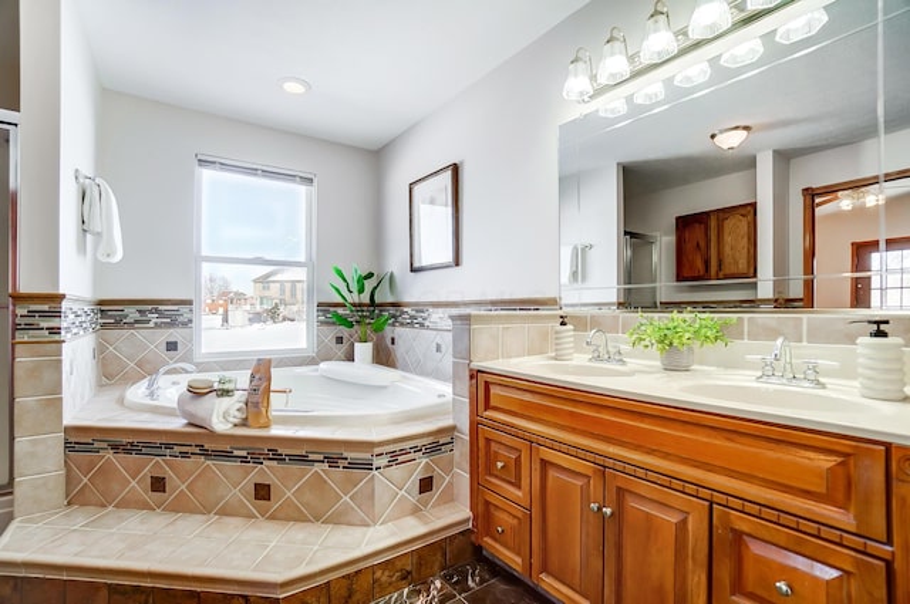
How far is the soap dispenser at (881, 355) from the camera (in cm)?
104.6
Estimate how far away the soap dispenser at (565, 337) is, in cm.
184.2
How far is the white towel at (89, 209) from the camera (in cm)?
210.5
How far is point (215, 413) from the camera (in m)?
1.823
